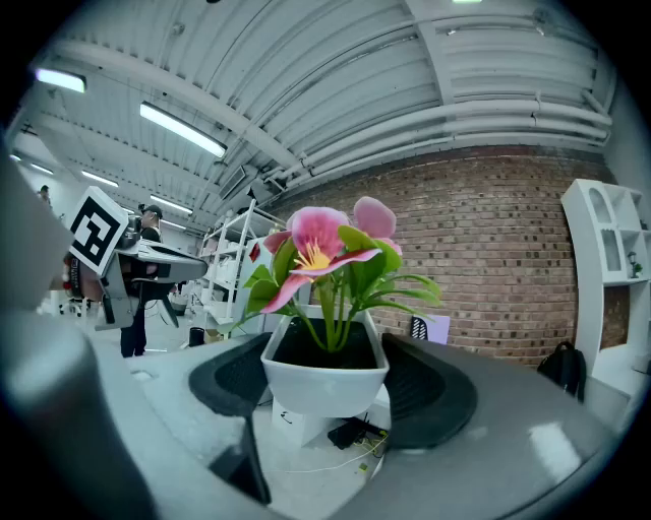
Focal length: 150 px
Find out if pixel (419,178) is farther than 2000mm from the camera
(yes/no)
no

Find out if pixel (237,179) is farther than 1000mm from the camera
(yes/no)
yes

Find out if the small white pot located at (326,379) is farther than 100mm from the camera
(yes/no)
no

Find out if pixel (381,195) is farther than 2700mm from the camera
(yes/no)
no

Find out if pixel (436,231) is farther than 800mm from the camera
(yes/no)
yes

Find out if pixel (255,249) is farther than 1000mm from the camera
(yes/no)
yes

